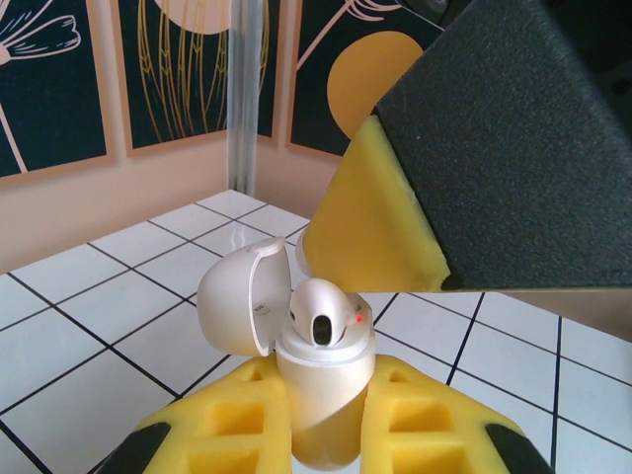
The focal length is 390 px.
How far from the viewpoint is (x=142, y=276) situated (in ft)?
1.623

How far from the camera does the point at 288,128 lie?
725 mm

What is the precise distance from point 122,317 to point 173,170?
31.3 cm

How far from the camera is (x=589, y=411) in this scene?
389 millimetres

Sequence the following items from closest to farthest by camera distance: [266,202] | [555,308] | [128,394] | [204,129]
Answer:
1. [128,394]
2. [555,308]
3. [204,129]
4. [266,202]

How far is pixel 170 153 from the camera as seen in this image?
64.8cm

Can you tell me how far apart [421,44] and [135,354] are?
546 mm

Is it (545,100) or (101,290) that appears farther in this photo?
(101,290)

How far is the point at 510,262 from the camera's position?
0.061 metres

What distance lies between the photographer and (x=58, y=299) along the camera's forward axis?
439 mm

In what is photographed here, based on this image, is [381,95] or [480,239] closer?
[480,239]

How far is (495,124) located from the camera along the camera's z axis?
0.204ft

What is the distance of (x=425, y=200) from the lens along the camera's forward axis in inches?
2.60

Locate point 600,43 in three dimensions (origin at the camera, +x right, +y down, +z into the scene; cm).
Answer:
(4.6, -3.1, 6.1)

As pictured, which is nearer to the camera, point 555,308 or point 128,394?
point 128,394

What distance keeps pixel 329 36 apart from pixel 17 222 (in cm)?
51.8

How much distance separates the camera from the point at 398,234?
70mm

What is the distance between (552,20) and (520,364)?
0.458 meters

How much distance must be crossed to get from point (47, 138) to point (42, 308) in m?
0.208

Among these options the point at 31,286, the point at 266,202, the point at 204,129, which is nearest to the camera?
the point at 31,286

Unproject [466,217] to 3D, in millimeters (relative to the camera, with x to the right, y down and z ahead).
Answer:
(25, -3, 63)

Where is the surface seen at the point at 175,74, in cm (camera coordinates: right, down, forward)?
(-21.6, -25.6, 60.4)

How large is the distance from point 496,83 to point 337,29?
632 millimetres
